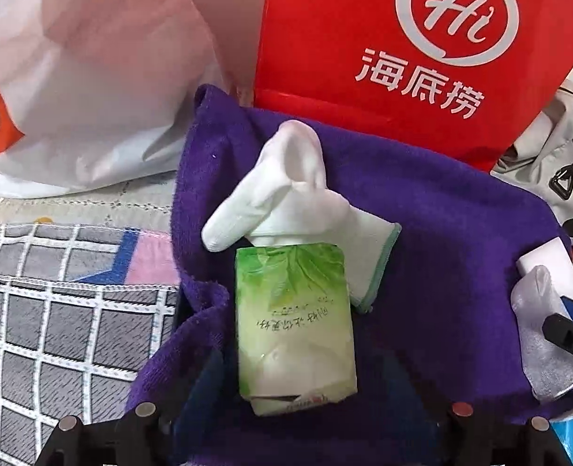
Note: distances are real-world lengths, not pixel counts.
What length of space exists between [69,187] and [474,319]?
0.997 feet

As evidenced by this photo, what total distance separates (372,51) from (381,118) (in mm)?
57

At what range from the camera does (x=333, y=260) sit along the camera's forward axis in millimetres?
141

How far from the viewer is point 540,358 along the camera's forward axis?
139mm

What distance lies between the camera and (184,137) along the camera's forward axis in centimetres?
17.4

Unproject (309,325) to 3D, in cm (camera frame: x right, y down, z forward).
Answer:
(1.0, 4.1, 12.3)

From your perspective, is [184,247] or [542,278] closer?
[184,247]

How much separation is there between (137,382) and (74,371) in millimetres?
67

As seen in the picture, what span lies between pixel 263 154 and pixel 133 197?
4.45 inches

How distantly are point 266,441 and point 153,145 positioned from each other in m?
0.175

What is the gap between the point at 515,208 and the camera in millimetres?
222

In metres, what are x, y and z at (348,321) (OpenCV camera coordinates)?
(0.030, 0.042, 0.131)

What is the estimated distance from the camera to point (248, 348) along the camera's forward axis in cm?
11.8

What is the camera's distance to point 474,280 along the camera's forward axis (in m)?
0.189

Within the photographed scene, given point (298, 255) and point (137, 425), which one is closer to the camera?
point (137, 425)

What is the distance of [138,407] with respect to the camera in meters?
0.068

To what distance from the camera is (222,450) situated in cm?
9.1

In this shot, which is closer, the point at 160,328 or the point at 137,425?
the point at 137,425

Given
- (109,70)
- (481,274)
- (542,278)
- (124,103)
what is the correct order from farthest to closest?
(481,274), (542,278), (124,103), (109,70)

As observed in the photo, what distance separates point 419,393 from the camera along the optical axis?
7.2cm

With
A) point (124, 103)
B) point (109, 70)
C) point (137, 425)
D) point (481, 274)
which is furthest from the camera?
point (481, 274)

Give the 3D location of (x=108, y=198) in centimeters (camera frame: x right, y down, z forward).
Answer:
(-12.8, -2.9, 18.0)

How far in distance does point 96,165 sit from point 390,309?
0.678ft
